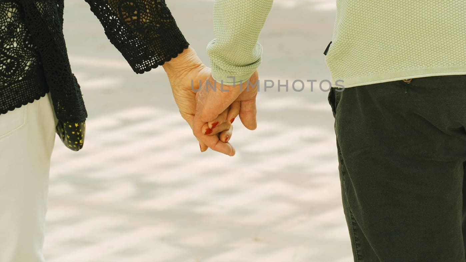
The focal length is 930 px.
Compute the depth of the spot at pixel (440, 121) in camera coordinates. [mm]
1404 mm
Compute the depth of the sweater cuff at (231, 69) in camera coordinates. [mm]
1567 mm
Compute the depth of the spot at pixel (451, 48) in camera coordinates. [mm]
1383 mm
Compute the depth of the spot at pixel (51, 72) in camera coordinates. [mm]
1514 mm
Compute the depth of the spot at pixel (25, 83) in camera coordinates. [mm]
1487 mm
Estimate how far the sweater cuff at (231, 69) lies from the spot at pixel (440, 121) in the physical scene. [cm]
37.0 cm
